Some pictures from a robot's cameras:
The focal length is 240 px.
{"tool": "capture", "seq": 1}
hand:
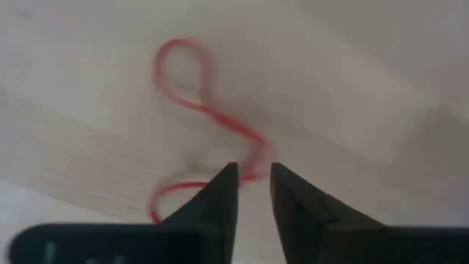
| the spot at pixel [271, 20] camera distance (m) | 0.112 |
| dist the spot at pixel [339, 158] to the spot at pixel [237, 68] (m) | 0.078 |
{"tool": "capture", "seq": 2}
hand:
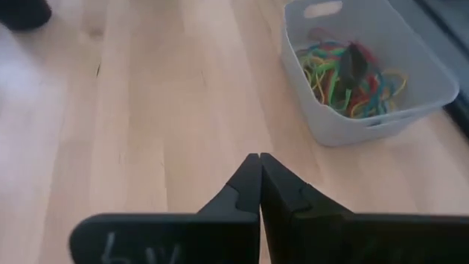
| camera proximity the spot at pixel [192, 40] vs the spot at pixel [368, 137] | spot at pixel [368, 137] |
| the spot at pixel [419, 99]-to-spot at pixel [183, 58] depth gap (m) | 0.104 |
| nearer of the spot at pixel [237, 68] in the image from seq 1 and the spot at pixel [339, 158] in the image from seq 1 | spot at pixel [237, 68] in the image from seq 1 |
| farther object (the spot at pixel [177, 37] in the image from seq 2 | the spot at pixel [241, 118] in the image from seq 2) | spot at pixel [177, 37] in the image from seq 2 |
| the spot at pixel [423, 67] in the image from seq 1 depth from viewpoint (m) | 0.126 |
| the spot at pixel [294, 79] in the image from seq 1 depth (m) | 0.122 |
